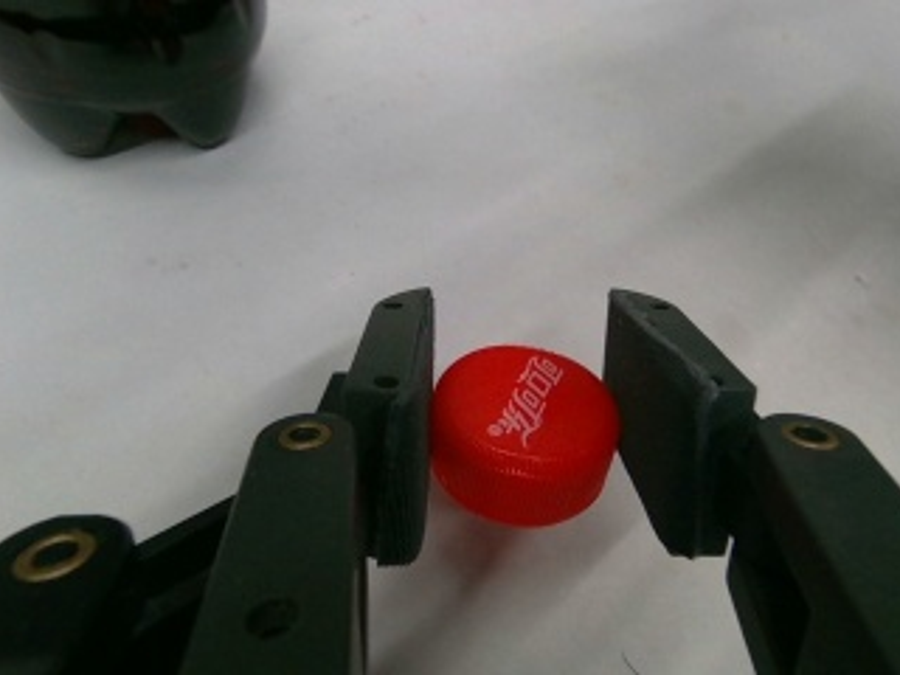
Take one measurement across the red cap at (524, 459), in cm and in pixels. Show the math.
True size ≈ 2.8 cm
Endpoints: (524, 347), (524, 527)
Apparent size = 527 - 347 = 180 px
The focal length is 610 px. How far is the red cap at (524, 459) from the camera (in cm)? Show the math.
Depth = focal length · true size / apparent size = 610 · 2.8 / 180 = 9.5 cm
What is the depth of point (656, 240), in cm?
15.4
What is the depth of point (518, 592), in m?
0.104
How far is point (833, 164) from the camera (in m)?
0.187
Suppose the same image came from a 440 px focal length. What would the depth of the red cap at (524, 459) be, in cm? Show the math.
Depth = focal length · true size / apparent size = 440 · 2.8 / 180 = 6.8 cm
